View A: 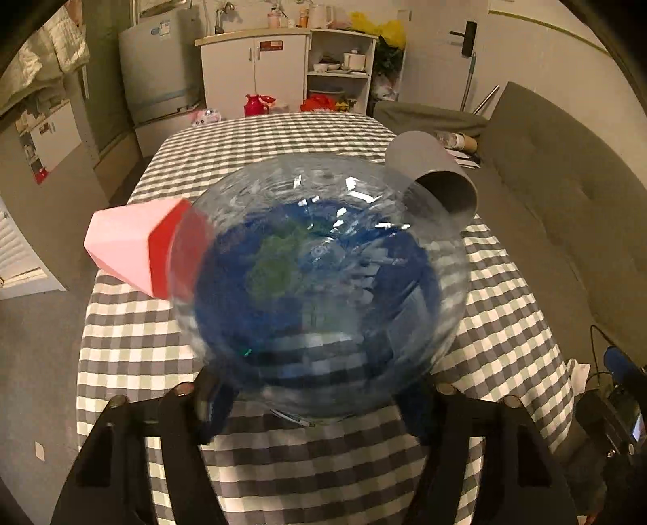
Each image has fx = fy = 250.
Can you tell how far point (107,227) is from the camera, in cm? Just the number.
12.5
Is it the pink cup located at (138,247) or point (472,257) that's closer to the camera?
pink cup located at (138,247)
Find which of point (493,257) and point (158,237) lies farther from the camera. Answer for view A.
point (493,257)
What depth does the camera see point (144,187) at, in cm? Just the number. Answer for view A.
24.4
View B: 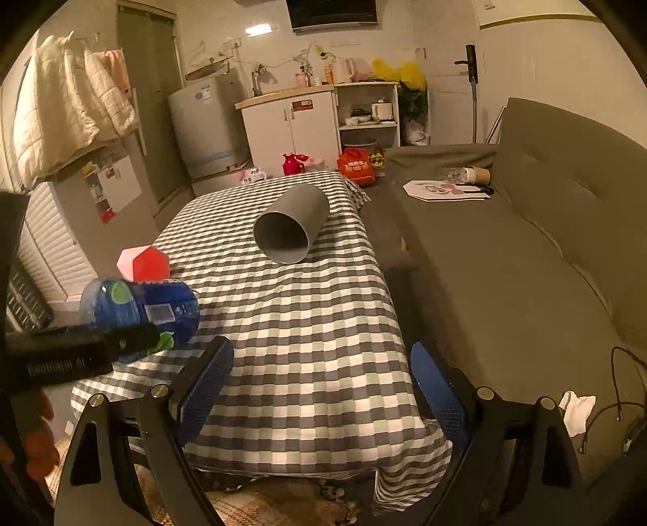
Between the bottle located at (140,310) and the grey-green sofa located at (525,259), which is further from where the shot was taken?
grey-green sofa
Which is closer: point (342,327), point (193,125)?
point (342,327)
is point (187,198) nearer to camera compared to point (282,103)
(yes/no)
No.
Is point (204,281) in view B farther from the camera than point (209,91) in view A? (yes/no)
No.
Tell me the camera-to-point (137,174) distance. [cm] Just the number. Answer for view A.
126.9
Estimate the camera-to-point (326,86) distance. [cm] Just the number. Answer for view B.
147.7
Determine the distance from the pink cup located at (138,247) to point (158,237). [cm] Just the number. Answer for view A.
1.4
